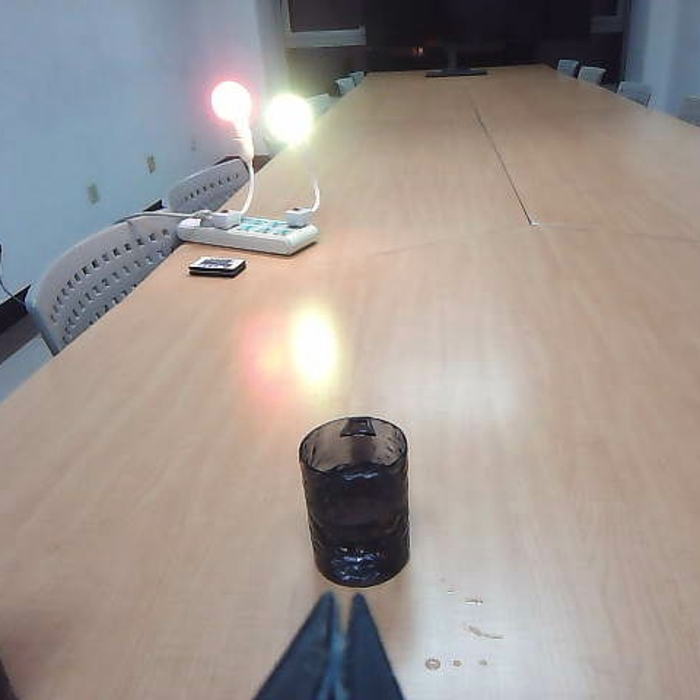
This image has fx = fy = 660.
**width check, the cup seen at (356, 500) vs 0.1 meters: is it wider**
No.

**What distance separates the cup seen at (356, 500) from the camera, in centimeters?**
44.5 centimeters.

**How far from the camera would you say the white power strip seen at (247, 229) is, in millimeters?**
1264 millimeters.

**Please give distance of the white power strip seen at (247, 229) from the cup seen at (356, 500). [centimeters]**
91.9 centimeters.

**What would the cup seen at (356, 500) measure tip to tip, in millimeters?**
121 millimeters.

